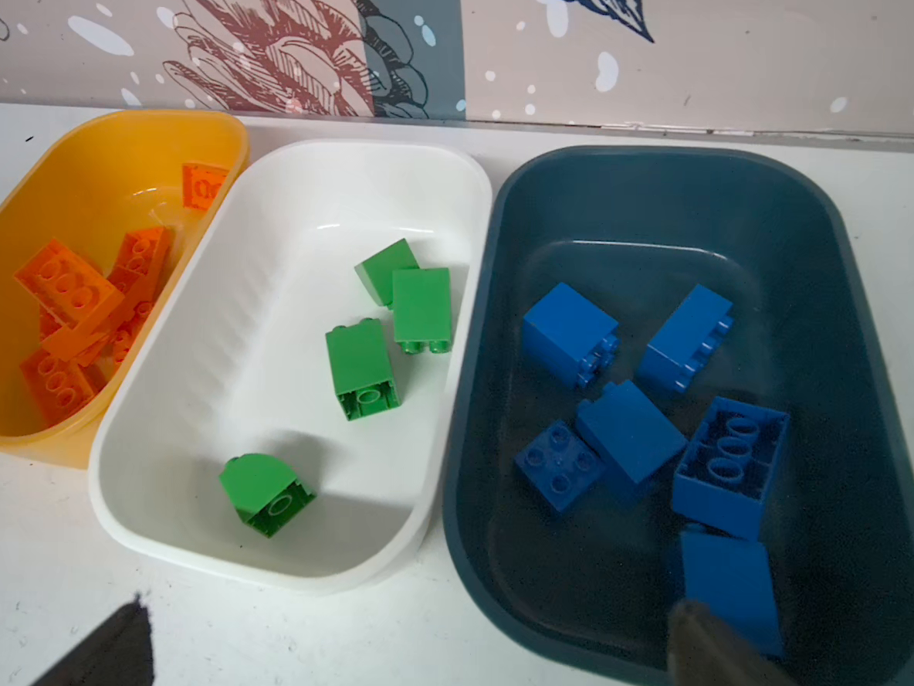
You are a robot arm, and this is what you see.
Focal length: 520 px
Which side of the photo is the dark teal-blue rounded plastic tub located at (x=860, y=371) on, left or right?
Right
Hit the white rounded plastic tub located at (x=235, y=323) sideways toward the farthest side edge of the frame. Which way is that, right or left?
Right
